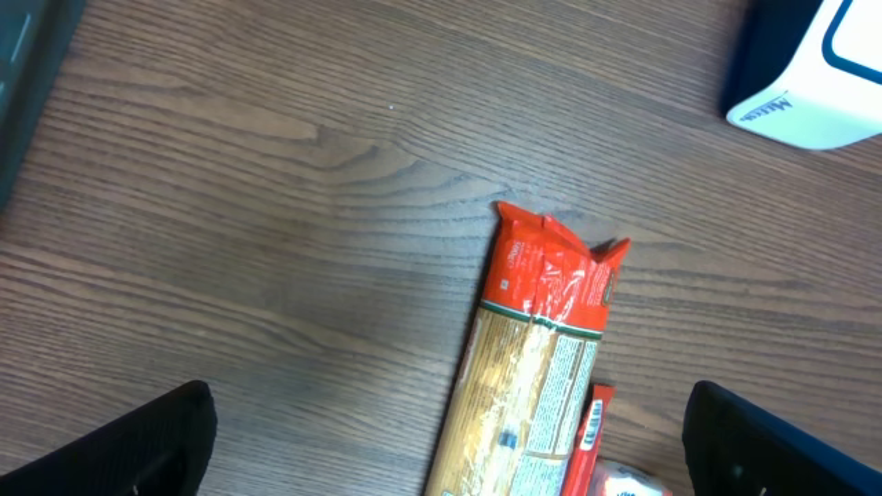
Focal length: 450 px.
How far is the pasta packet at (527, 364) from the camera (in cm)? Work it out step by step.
Actual size ≈ 8.0 cm
Endpoints: (465, 349), (589, 380)
Apparent size = sqrt((589 - 465)^2 + (380 - 349)^2) = 128 px
Distance from the camera = focal length * actual size / apparent size = 450 * 8.0 / 128 = 28.1 cm
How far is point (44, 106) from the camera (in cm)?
26.6
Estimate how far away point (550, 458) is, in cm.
27.7
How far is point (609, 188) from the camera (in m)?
0.313
